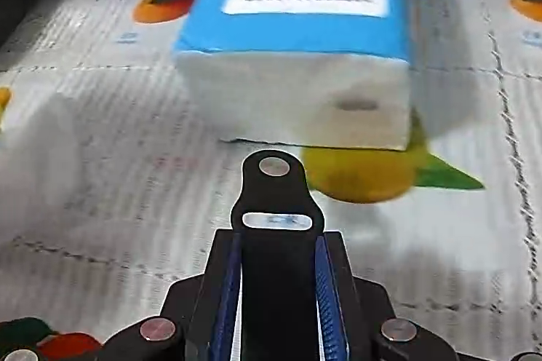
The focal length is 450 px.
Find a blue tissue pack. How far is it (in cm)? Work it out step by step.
Pixel: (306, 14)
Edges: (183, 22), (406, 17)
Size in the image = √((406 - 183)² + (22 - 17)²) = 223 px
Actual size ≈ 8.7 cm
Distance from the camera = focal length · actual size / size in the image = 450 · 8.7 / 223 = 17.6 cm
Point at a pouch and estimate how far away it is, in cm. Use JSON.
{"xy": [52, 145], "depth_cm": 22.2}
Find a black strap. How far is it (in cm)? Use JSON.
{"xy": [275, 203], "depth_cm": 13.4}
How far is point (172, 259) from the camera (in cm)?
16.9
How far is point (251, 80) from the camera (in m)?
0.169
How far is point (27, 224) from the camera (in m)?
0.189
